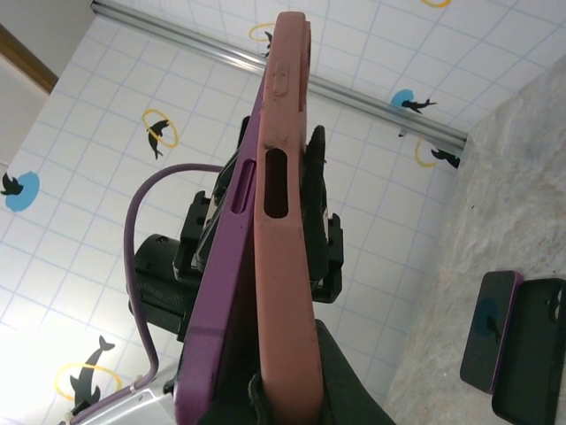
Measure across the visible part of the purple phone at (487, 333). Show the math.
True size: about 14.5 cm
Edges: (474, 386), (504, 271)
Apparent size = sqrt((504 - 474)^2 + (386 - 271)^2) = 119 px
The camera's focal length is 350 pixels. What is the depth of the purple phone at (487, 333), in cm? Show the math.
Distance from the camera = focal length * true size / apparent size = 350 * 14.5 / 119 = 42.6 cm
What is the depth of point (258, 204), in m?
0.077
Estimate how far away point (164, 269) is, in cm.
27.1
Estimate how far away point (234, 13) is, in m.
0.717
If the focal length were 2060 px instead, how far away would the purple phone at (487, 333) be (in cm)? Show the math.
Distance from the camera = focal length * true size / apparent size = 2060 * 14.5 / 119 = 251.0 cm
